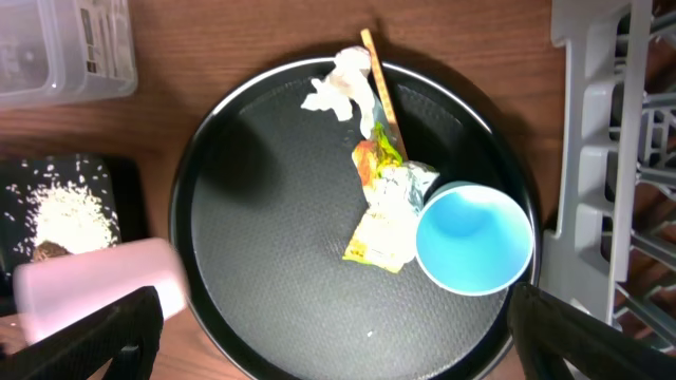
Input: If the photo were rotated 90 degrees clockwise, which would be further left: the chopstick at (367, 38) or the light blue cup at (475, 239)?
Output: the light blue cup
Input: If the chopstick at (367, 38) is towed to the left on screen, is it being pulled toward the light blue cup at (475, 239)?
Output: no
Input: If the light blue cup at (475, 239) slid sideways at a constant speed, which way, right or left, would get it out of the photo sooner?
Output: right
